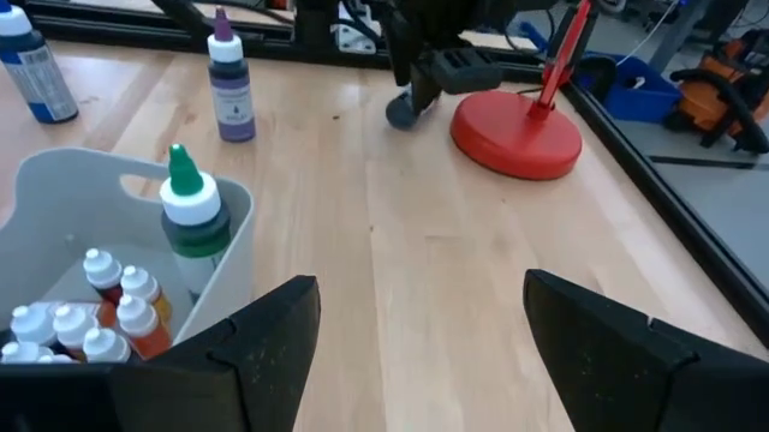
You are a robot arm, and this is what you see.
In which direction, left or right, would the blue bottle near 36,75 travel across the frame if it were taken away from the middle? left
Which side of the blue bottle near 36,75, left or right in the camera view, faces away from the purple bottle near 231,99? left
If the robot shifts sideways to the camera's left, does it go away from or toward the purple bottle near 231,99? toward
